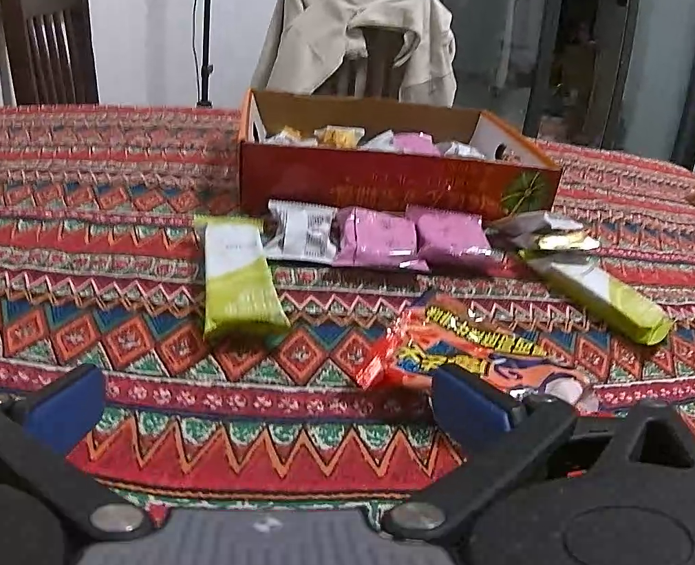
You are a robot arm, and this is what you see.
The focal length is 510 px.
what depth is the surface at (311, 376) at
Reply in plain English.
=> Seen from the camera, the surface at (311, 376) lies at a depth of 11.7in.
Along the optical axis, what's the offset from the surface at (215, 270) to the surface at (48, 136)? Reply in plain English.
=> With the surface at (215, 270) set to zero depth, the surface at (48, 136) sits at 9.5in.
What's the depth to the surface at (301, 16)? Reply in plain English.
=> From where the picture was taken, the surface at (301, 16) is about 48.8in away.
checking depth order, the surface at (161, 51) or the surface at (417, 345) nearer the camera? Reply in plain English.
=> In the comparison between the surface at (161, 51) and the surface at (417, 345), the closer to the camera is the surface at (417, 345).
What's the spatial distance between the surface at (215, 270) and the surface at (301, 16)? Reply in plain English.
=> The direct distance between the surface at (215, 270) and the surface at (301, 16) works out to 44.9in.
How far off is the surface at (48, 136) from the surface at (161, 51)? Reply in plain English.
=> The surface at (161, 51) and the surface at (48, 136) sit about 56.9in from each other.
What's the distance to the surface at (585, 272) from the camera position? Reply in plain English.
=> In this image, the depth of the surface at (585, 272) is roughly 16.1in.
